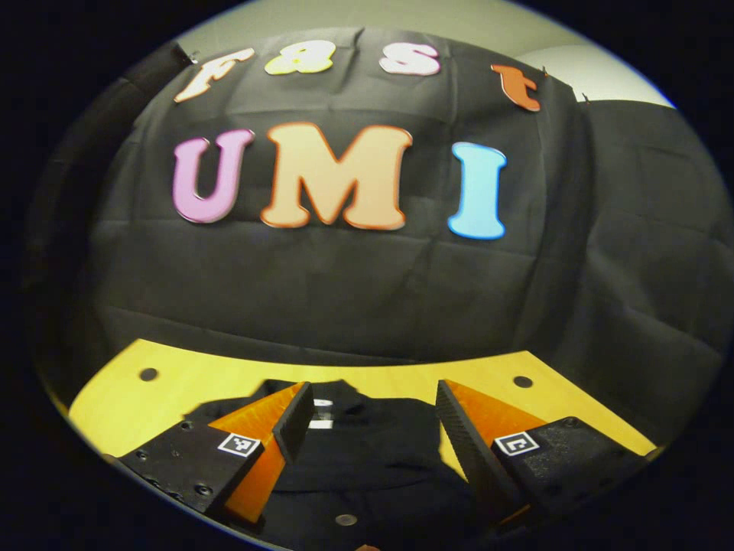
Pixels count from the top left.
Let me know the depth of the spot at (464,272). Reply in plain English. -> It's 52.3 cm away.
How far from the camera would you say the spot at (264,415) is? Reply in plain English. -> I'd estimate 9.2 cm.
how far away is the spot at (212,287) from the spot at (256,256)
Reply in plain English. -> Just about 17.0 cm.
